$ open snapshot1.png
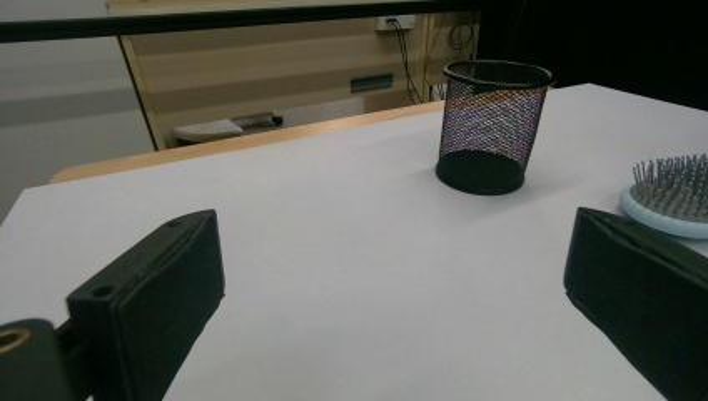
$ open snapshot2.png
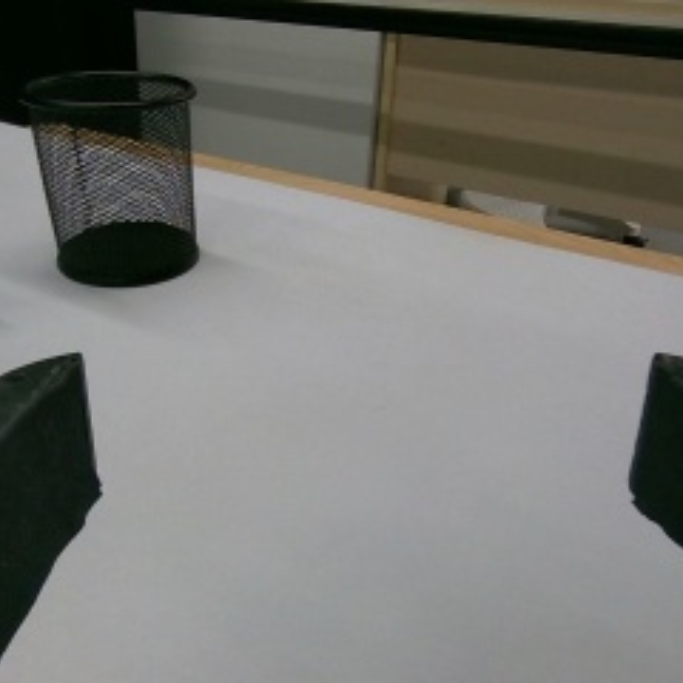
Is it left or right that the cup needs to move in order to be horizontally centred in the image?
right
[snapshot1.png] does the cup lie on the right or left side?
right
